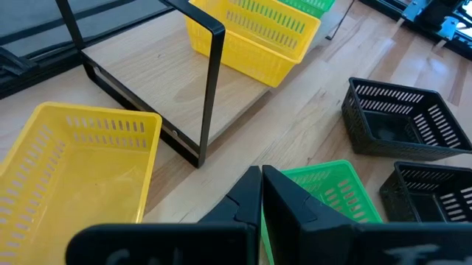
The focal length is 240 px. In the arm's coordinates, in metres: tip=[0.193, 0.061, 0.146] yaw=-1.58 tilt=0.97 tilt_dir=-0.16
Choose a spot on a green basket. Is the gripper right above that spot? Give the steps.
Green basket: pixel (332, 192)
Going straight down, the gripper lands at: (214, 243)
Error right in the image ~ 0.131 m
Error up in the image ~ 0.056 m
Image right, in the arm's axes = (cos(yaw), sin(yaw)) = (cos(-1.58), sin(-1.58)) = (-0.009, -1.000)
Image up, in the arm's axes = (-sin(yaw), cos(yaw)) = (1.000, -0.009)
Move = error right * image right + error up * image up = 0.131 * (-0.009, -1.000) + 0.056 * (1.000, -0.009) = (0.055, -0.132) m
Goal = tip + move = (0.193, 0.061) + (0.055, -0.132) = (0.248, -0.071) m
Distance to move = sqrt(0.055**2 + (-0.132)**2) = 0.143 m
Lined up (within 0.02 m)? 0.143 >= 0.02, so no
